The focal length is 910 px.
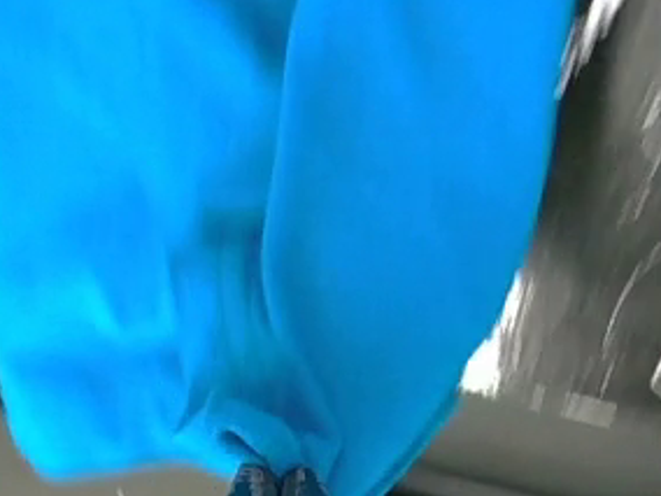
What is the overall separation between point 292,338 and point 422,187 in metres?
0.045

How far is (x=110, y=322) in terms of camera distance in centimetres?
22.7

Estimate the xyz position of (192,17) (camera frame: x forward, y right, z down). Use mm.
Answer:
(213, -31, -51)

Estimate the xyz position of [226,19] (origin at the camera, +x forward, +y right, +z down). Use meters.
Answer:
(0.212, -0.023, -0.050)

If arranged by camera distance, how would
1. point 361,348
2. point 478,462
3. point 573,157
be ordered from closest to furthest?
point 361,348 < point 573,157 < point 478,462

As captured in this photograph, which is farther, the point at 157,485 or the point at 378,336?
the point at 157,485

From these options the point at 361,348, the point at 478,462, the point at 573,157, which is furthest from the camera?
the point at 478,462

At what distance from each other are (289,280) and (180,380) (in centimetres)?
5.8

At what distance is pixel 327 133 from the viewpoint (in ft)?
0.652

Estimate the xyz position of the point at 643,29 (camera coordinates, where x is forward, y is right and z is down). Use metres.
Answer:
(0.207, 0.067, -0.046)

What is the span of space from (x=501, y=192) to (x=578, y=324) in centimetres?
4.8

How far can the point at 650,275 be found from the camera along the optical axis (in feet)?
0.727

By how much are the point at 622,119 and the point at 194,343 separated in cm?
11.2

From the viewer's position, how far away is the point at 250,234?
22.2cm

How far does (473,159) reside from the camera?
0.199 metres

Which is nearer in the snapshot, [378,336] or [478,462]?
[378,336]

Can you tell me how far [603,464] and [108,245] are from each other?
0.462 feet

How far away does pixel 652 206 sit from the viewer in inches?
8.55

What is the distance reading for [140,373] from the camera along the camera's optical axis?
9.10 inches

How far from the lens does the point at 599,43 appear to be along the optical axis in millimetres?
210

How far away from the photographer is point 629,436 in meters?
0.235

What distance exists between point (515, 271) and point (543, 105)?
0.036 m

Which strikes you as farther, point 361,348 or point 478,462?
point 478,462
